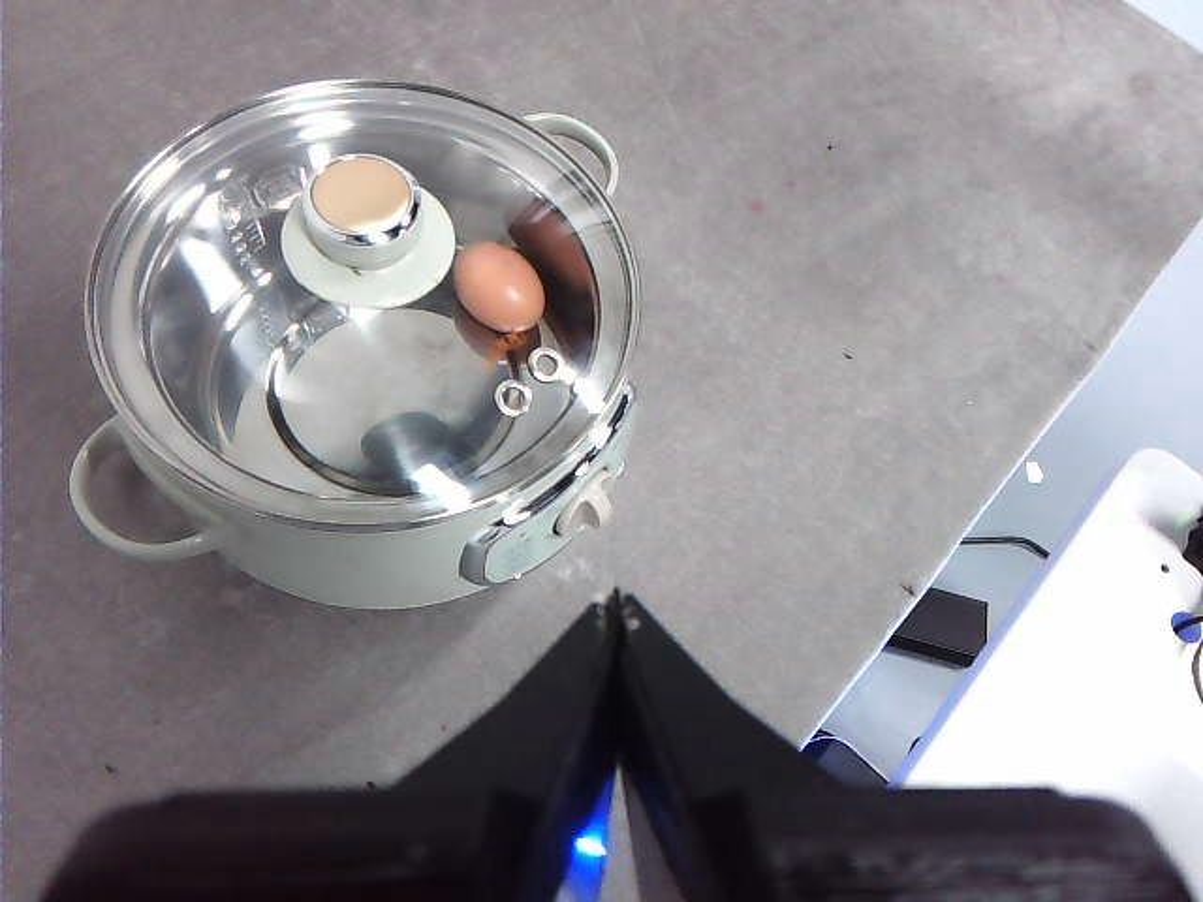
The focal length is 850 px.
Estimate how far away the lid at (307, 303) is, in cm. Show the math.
Actual size ≈ 24.1 cm
Edges: (87, 303), (634, 303)
Apparent size = 634 - 87 = 547 px
Depth = focal length * actual size / apparent size = 850 * 24.1 / 547 = 37.4 cm
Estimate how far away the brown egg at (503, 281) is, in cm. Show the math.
Actual size ≈ 4.1 cm
Edges: (471, 313), (526, 259)
Apparent size = sqrt((526 - 471)^2 + (313 - 259)^2) = 77 px
Depth = focal length * actual size / apparent size = 850 * 4.1 / 77 = 45.3 cm
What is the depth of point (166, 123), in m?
0.574
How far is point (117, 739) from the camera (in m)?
0.426
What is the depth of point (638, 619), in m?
0.125
